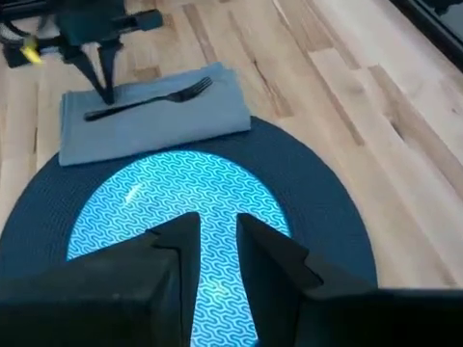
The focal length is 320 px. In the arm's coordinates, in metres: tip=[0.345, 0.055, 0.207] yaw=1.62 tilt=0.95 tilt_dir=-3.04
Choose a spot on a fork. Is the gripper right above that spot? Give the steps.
Fork: pixel (164, 98)
Where the gripper would land: (219, 320)
Error right in the image ≈ -0.062 m
Error up in the image ≈ 0.273 m
Image right, in the arm's axes = (cos(yaw), sin(yaw)) = (cos(1.62), sin(1.62)) = (-0.049, 0.999)
Image up, in the arm's axes = (-sin(yaw), cos(yaw)) = (-0.999, -0.049)
Move = error right * image right + error up * image up = -0.062 * (-0.049, 0.999) + 0.273 * (-0.999, -0.049) = (-0.270, -0.075) m
Target = tip + move = (0.345, 0.055) + (-0.270, -0.075) = (0.075, -0.020) m
Distance to move = sqrt((-0.270)^2 + (-0.075)^2) = 0.280 m
Lined up (within 0.02 m)? 0.280 >= 0.02, so no
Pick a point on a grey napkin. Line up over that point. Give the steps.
Grey napkin: pixel (164, 130)
Where the gripper would land: (219, 320)
Error right in the image ≈ -0.059 m
Error up in the image ≈ 0.219 m
Image right, in the arm's axes = (cos(yaw), sin(yaw)) = (cos(1.62), sin(1.62)) = (-0.049, 0.999)
Image up, in the arm's axes = (-sin(yaw), cos(yaw)) = (-0.999, -0.049)
Move = error right * image right + error up * image up = -0.059 * (-0.049, 0.999) + 0.219 * (-0.999, -0.049) = (-0.216, -0.070) m
Target = tip + move = (0.345, 0.055) + (-0.216, -0.070) = (0.129, -0.015) m
Distance to move = sqrt((-0.216)^2 + (-0.070)^2) = 0.227 m
Lined up already (within 0.02 m)? 0.227 >= 0.02, so no
